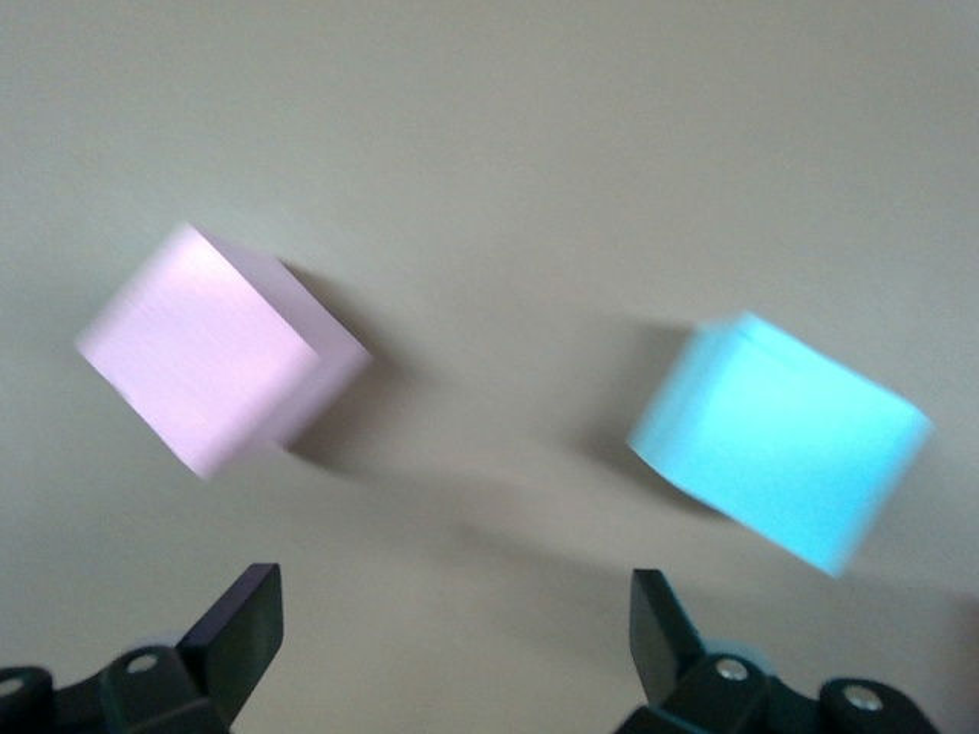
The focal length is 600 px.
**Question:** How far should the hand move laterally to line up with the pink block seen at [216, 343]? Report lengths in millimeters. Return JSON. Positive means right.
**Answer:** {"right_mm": -83}

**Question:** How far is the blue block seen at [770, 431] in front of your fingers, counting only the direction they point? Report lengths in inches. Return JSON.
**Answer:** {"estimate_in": 0.9}

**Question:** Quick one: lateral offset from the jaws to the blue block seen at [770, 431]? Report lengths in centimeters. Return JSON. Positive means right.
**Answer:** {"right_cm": 9.6}

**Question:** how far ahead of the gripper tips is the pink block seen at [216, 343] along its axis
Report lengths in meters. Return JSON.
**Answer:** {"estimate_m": 0.040}

